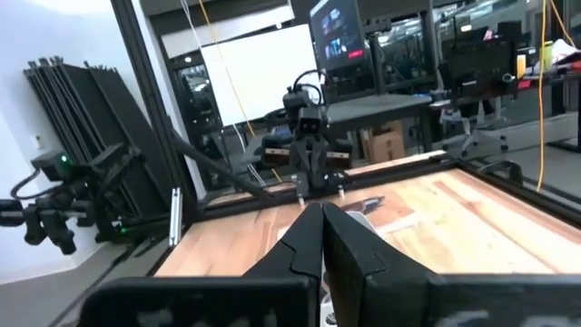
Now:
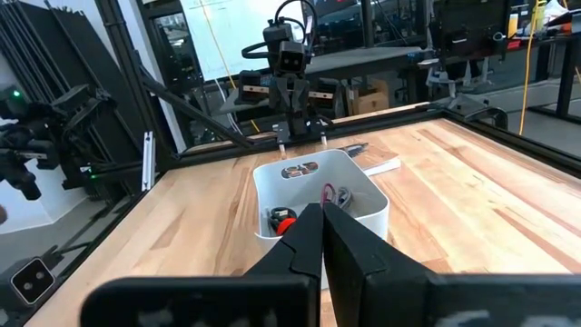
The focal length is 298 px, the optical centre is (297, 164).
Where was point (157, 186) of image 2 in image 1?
[184, 241]
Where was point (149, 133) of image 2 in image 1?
[177, 189]
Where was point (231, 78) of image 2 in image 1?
[248, 122]
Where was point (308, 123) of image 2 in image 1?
[326, 177]
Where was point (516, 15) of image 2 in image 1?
[523, 56]
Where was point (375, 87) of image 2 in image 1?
[389, 127]
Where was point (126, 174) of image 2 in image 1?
[153, 228]
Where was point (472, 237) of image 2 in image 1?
hidden
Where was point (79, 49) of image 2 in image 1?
[111, 102]
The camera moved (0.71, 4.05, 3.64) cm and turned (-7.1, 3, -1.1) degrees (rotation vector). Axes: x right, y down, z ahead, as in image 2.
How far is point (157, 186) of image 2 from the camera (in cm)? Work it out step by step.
Same point in image 1: (184, 241)
Lens distortion: small
Without the rotation = (184, 241) rotated by (7.1, -3, 1.1) degrees = (168, 202)
Disparity in y = 202 - 186 = 16 px
Pixels from centre = 202 - 164 = 38 px
Depth = (focal length * move down - pixels from centre * move ahead) / disparity = (298 * 4.05 - 38 * 3.64) / 16 = (1206.9 - 138.32) / 16 = 1068.58 / 16 = 66.8 cm
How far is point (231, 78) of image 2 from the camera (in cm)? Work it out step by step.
Same point in image 1: (248, 122)
Lens distortion: small
Without the rotation = (248, 122) rotated by (7.1, -3, 1.1) degrees = (232, 82)
Disparity in y = 82 - 78 = 4 px, too small to triangulate
Depth by eye ~ 295.5 cm
